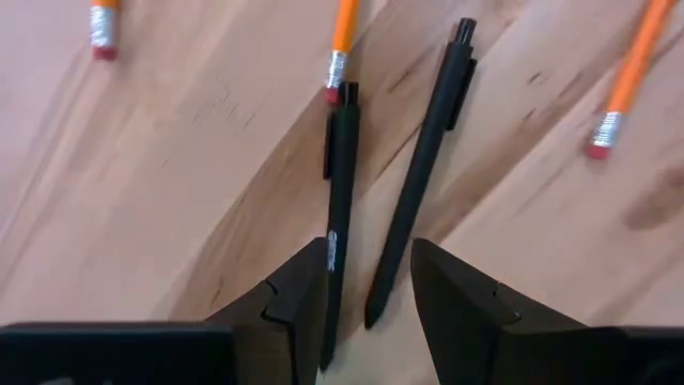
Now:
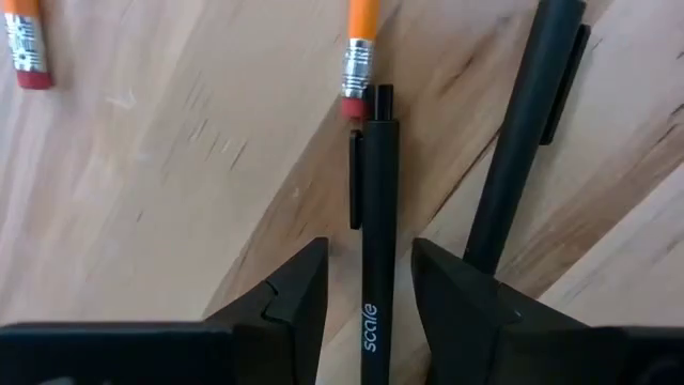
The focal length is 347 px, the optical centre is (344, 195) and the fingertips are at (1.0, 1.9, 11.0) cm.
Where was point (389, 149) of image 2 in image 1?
[353, 124]
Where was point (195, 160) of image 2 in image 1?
[215, 122]
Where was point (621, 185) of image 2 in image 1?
[495, 162]
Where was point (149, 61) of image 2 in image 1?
[191, 49]
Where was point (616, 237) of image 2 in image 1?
[494, 197]
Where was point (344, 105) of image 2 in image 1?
[325, 93]
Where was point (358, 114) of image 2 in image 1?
[334, 102]
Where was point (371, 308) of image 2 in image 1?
[333, 236]
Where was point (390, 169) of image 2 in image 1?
[353, 137]
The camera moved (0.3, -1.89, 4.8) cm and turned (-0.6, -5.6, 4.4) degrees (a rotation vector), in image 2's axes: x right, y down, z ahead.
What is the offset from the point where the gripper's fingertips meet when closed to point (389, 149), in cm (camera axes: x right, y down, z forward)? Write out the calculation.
Match in image 1: (353, 124)
Lens distortion: small
Corrected for the turn = (353, 124) rotated by (0.6, 5.6, -4.4) degrees = (381, 118)
Parallax in y = 118 - 149 = -31 px
Pixels from centre = 118 - 195 = -77 px
Depth = (focal length × move down - pixels from centre × move ahead) / parallax = (347 × (-1.89) - (-77) × 4.8) / (-31) = (-655.83 - (-369.6)) / (-31) = -286.23 / (-31) = 9.2 cm
Right of the camera = (x - centre x) × depth / focal length = (389 - 344) × 9.2 / 347 = 1.2 cm
Down from the camera = (y - centre y) × depth / focal length = (149 - 195) × 9.2 / 347 = -1.2 cm
Offset = (right, down, depth) - fingertips = (1.2, -1.2, 9.2) - (1.0, 1.9, 11.0) = (0.2, -3.1, -1.8) cm
Would the fingertips close on that exact spot? no
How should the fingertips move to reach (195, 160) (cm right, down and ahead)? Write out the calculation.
Match in image 1: (215, 122)
Lens distortion: small
Corrected for the turn = (215, 122) rotated by (0.6, 5.6, -4.4) degrees = (247, 129)
Parallax in x = 247 - 195 = 52 px
Pixels from centre = 247 - 344 = -97 px
Depth = (focal length × move right - pixels from centre × move ahead) / parallax = (347 × 0.3 - (-97) × 4.8) / 52 = (104.1 - (-465.6)) / 52 = 569.7 / 52 = 11.0 cm
Right of the camera = (x - centre x) × depth / focal length = (195 - 344) × 11.0 / 347 = -4.7 cm
Down from the camera = (y - centre y) × depth / focal length = (160 - 195) × 11.0 / 347 = -1.1 cm
Offset = (right, down, depth) - fingertips = (-4.7, -1.1, 11.0) - (1.0, 1.9, 11.0) = (-5.7, -3.0, 0.0) cm
Would the fingertips close on that exact spot? no
